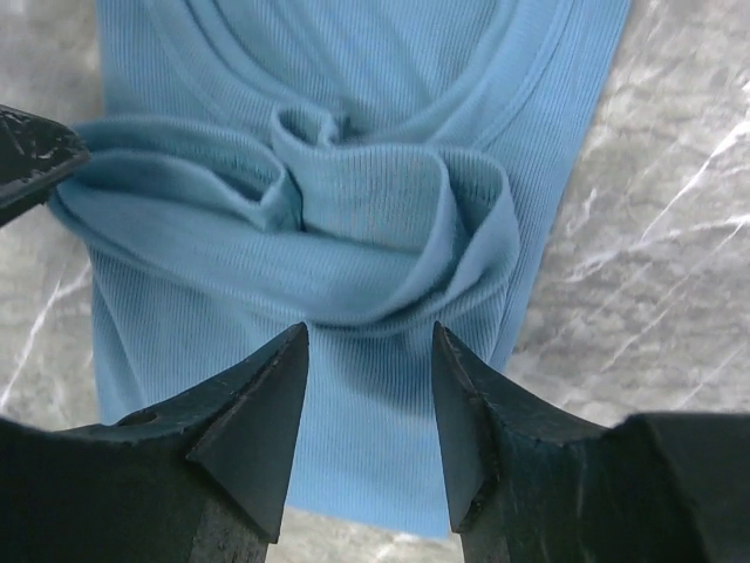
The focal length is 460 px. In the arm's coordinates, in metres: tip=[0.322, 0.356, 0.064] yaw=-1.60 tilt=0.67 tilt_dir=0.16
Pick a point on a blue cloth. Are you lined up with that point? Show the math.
Blue cloth: at (345, 167)
Going straight down, the gripper lands at: (376, 321)
Error right in the picture: about -0.009 m
Error up in the picture: about 0.054 m
Picture right, in the arm's axes = (cos(yaw), sin(yaw)) = (cos(-1.60), sin(-1.60)) = (-0.029, -1.000)
Picture up, in the arm's axes = (-sin(yaw), cos(yaw)) = (1.000, -0.029)
Move = error right * picture right + error up * picture up = -0.009 * (-0.029, -1.000) + 0.054 * (1.000, -0.029) = (0.054, 0.007) m
New position = tip + move = (0.322, 0.356) + (0.054, 0.007) = (0.376, 0.363) m
Distance to move = sqrt(0.054^2 + 0.007^2) = 0.054 m
Lined up (within 0.02 m)? 0.054 >= 0.02, so no
